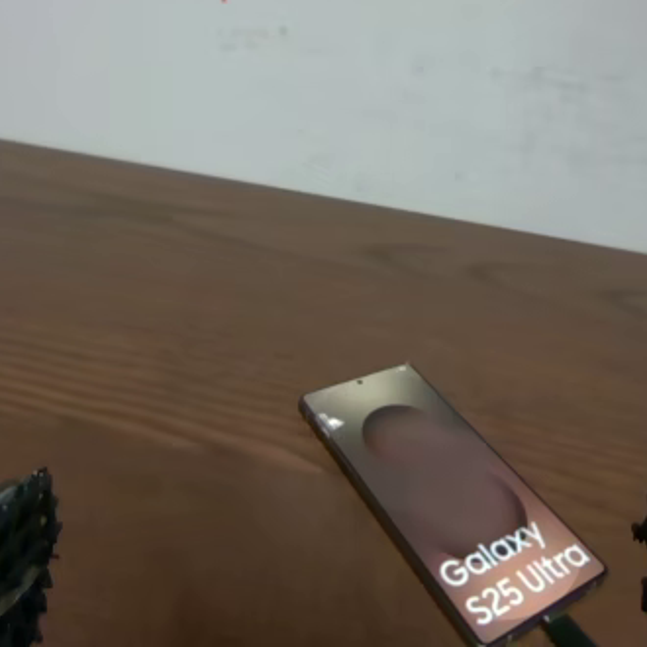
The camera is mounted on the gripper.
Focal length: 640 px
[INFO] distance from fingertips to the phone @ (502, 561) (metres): 0.22
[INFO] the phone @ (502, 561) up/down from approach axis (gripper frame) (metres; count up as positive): -0.16
